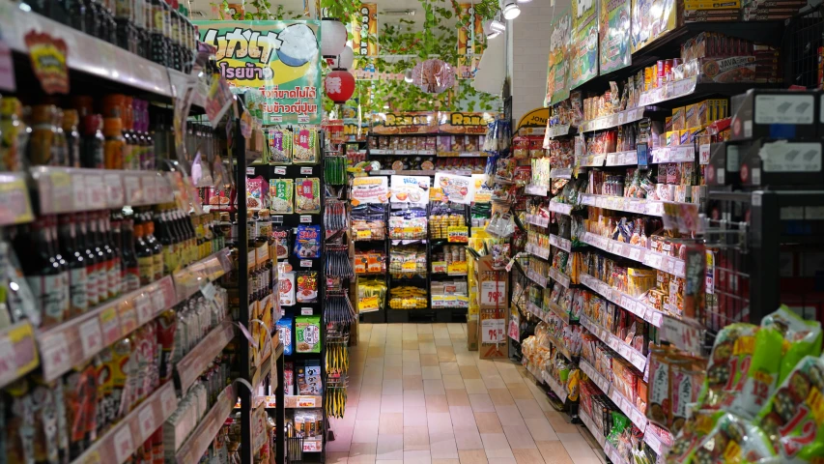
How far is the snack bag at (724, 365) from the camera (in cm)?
158.2
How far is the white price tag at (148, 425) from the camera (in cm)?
179.6
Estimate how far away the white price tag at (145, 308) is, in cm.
177.4
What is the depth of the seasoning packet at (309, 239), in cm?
517.6
